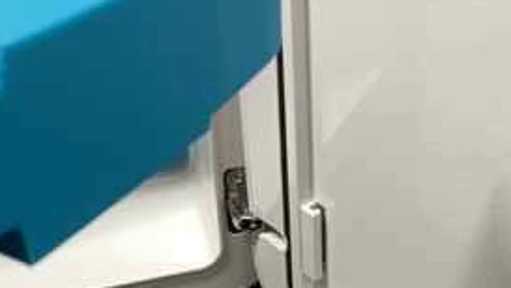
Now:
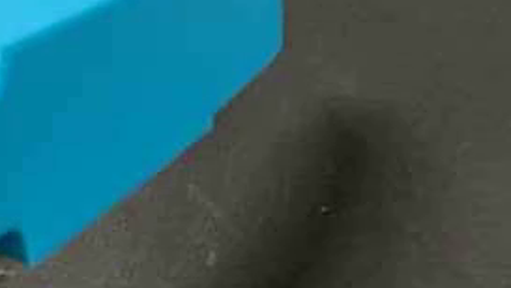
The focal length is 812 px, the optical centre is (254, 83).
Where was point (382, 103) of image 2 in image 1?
out of view
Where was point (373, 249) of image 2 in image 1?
out of view
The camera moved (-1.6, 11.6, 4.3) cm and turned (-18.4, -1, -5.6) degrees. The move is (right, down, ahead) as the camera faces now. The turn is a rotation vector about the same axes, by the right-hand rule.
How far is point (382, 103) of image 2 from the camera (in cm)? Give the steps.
Same point in image 1: out of view, so can't triangulate
Depth by eye: about 23.7 cm
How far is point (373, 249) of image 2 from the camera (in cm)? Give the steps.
Same point in image 1: out of view, so can't triangulate
Depth by eye: about 20.5 cm
